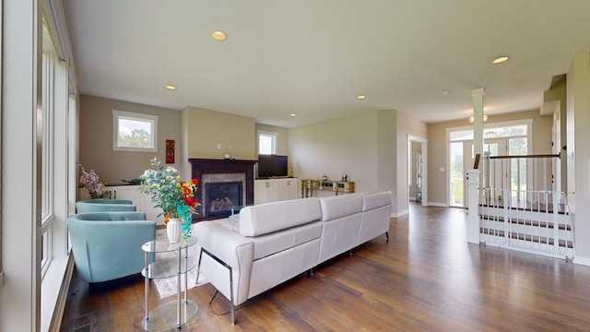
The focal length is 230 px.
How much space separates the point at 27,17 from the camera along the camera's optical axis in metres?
1.10

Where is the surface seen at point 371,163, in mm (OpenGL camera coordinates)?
(1934, 58, -5871)

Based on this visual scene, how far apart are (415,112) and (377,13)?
434cm

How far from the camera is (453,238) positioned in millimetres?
3941

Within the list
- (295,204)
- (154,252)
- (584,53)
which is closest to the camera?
(154,252)

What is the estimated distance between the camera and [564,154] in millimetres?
3740

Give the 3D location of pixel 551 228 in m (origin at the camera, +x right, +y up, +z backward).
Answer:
(3.59, -0.87, -3.27)

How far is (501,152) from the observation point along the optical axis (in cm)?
611

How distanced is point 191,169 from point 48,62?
300cm

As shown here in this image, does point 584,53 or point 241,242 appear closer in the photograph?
point 241,242

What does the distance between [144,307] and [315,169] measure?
573cm

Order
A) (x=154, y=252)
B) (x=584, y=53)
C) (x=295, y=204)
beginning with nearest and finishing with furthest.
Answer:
(x=154, y=252) → (x=295, y=204) → (x=584, y=53)

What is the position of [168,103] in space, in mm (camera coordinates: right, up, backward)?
(-2744, 1347, -5059)

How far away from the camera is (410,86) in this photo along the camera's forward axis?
13.0ft

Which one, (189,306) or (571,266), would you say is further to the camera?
(571,266)

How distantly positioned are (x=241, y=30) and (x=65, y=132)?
2267 mm

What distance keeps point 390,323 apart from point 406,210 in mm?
4633

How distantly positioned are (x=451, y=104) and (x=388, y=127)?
1.34 m

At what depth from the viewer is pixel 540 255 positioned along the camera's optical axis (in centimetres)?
320

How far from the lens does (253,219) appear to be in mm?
2000

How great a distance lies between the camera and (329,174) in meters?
6.91

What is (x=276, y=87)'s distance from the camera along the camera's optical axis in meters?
4.06

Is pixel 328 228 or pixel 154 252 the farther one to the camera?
pixel 328 228
